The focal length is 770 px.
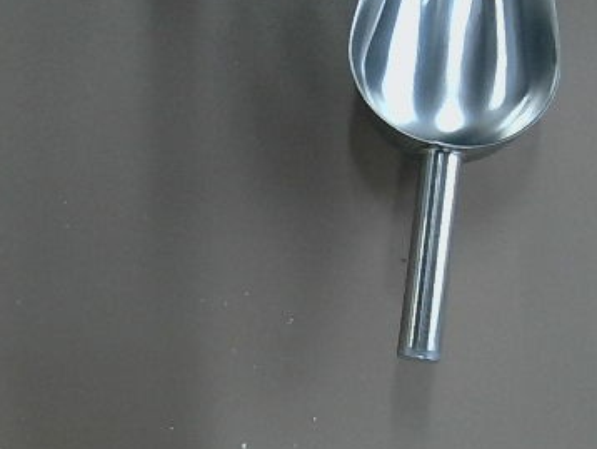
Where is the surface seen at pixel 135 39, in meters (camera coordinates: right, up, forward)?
(-0.082, 0.093, 0.400)

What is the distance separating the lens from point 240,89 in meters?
0.396

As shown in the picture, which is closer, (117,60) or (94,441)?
(94,441)

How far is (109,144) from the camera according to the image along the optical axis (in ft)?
1.287

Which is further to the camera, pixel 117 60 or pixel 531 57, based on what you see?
pixel 117 60

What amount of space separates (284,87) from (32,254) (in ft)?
0.495

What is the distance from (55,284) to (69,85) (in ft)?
0.329

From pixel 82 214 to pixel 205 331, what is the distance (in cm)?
8.5

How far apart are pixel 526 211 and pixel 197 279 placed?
16.8 cm

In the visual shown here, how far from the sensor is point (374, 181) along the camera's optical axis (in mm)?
390

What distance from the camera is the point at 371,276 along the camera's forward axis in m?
0.384

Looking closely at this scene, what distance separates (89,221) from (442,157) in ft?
0.577

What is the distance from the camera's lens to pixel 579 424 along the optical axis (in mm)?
374

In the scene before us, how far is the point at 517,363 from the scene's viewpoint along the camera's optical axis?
378mm

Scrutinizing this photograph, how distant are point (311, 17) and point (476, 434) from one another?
0.740ft

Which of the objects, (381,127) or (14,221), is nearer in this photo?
(381,127)

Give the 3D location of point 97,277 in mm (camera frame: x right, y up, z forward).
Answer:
(-100, -27, 383)

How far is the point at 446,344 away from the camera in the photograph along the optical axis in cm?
37.9

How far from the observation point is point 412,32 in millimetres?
375

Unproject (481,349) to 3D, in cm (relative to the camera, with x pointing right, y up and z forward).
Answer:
(9.1, -6.2, 37.9)

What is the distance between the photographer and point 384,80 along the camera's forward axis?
365 millimetres
